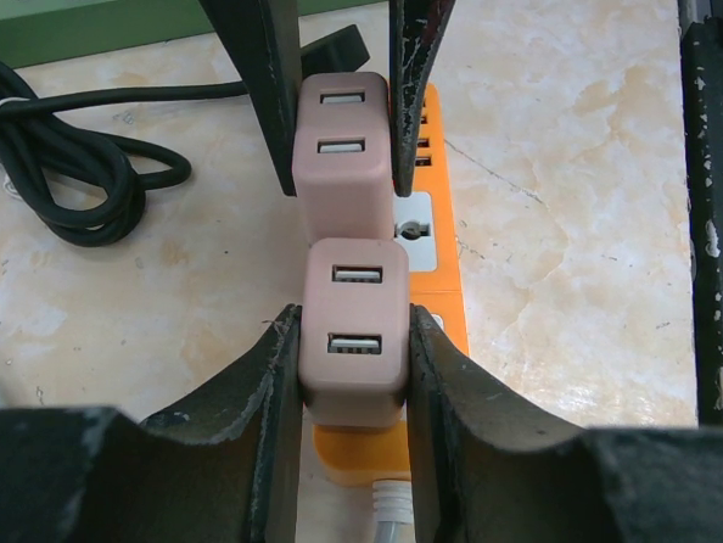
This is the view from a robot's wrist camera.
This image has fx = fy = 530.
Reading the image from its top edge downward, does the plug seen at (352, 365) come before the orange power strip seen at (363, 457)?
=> yes
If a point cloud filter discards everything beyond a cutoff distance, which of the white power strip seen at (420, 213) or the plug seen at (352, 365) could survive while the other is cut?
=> the plug
